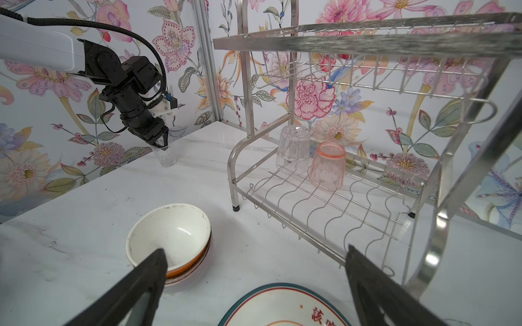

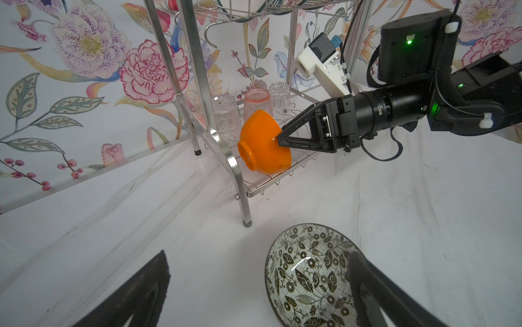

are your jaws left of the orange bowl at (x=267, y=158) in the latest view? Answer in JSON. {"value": true}
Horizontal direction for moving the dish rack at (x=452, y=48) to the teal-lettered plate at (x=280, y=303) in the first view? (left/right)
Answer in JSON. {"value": "left"}
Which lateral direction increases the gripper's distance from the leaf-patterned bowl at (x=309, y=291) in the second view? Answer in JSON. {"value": "left"}
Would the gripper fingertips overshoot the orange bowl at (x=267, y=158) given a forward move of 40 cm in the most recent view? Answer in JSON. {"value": true}
